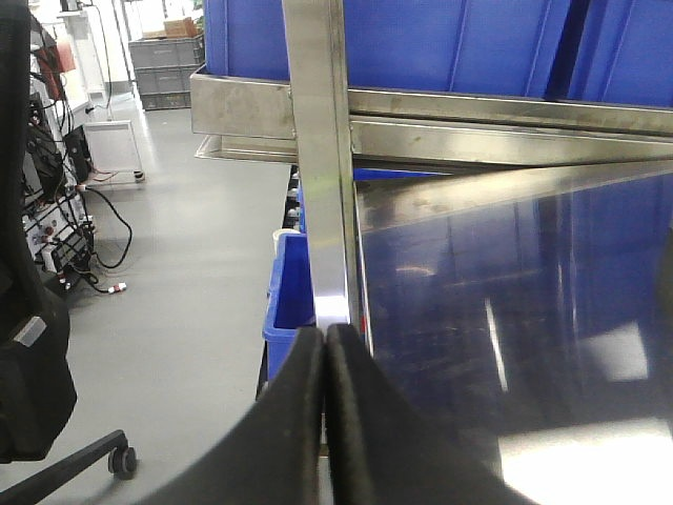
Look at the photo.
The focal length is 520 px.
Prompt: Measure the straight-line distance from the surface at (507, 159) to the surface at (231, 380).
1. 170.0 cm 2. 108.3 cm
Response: 2

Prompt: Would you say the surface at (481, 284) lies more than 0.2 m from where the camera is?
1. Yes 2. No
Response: 1

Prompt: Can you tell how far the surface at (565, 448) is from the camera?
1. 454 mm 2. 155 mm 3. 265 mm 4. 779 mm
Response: 3

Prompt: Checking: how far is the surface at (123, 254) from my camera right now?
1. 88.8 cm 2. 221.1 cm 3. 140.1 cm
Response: 2

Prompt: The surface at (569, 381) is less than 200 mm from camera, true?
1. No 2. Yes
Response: 1

